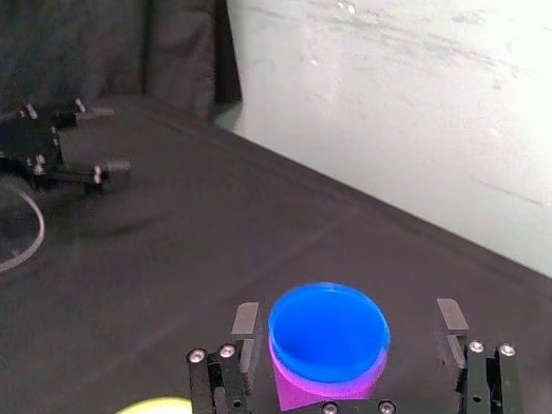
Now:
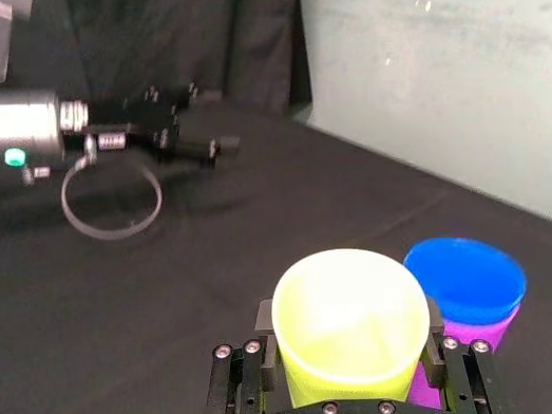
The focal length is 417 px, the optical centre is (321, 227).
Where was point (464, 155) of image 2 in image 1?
[389, 160]
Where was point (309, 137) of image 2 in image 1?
[225, 147]
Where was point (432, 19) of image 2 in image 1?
[355, 22]
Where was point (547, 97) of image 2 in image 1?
[463, 106]
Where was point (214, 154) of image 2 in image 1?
[100, 180]
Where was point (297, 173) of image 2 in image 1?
[208, 188]
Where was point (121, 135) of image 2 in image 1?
out of view
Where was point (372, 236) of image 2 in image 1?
[278, 259]
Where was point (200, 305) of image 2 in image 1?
[81, 349]
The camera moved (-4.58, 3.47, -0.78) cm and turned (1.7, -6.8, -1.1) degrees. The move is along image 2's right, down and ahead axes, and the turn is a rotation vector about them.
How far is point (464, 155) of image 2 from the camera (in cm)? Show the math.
In image 1: (389, 160)
Lens distortion: small
Without the rotation = (389, 160) rotated by (-1.7, 6.8, 1.1) degrees = (442, 173)
Shift in x = 442 - 464 = -22 px
Pixels from centre = 442 - 321 = 121 px
Depth = (focal length * move right - pixels from centre * move ahead) / shift = (417 * (-4.58) - 121 * (-0.78)) / (-22) = (-1909.86 - (-94.38)) / (-22) = -1815.48 / (-22) = 82.5 cm
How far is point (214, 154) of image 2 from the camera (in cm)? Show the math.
In image 1: (100, 180)
Lens distortion: small
Without the rotation = (100, 180) rotated by (-1.7, 6.8, 1.1) degrees = (161, 191)
Shift in x = 161 - 214 = -53 px
Pixels from centre = 161 - 321 = -160 px
Depth = (focal length * move right - pixels from centre * move ahead) / shift = (417 * (-4.58) - (-160) * (-0.78)) / (-53) = (-1909.86 - 124.8) / (-53) = -2034.66 / (-53) = 38.4 cm
